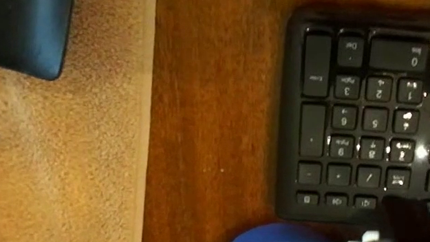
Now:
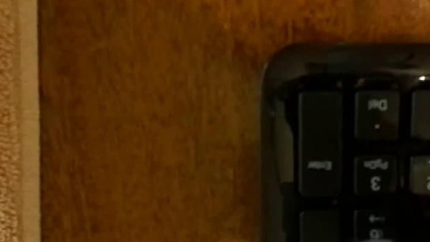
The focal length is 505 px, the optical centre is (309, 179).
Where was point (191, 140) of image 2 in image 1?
[242, 56]
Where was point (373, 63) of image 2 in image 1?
[351, 20]
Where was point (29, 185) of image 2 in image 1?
[147, 75]
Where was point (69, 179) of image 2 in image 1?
[169, 73]
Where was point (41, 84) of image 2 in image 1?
[156, 15]
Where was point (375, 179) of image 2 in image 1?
[347, 88]
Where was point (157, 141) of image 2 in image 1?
[221, 54]
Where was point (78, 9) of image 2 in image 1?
out of view
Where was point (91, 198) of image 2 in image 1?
[181, 85]
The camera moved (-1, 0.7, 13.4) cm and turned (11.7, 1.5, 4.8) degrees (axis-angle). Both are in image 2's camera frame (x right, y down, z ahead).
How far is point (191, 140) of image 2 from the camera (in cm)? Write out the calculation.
Match in image 1: (242, 56)
Lens distortion: small
Corrected for the turn = (242, 56) rotated by (-11.7, -1.5, -4.8) degrees = (225, 167)
Shift in x = 225 - 191 = 34 px
Pixels from centre = 225 - 309 = -84 px
Depth = (focal length × move right - pixels from centre × move ahead) / shift = (505 × (-1) - (-84) × 13.4) / 34 = (-505 - (-1125.6)) / 34 = 620.6 / 34 = 18.3 cm
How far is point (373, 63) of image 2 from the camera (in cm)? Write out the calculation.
Match in image 1: (351, 20)
Lens distortion: small
Corrected for the turn = (351, 20) rotated by (-11.7, -1.5, -4.8) degrees = (328, 126)
Shift in y = 126 - 63 = 63 px
Pixels from centre = 126 - 179 = -53 px
Depth = (focal length × move down - pixels from centre × move ahead) / shift = (505 × 0.7 - (-53) × 13.4) / 63 = (353.5 - (-710.2)) / 63 = 1063.7 / 63 = 16.9 cm
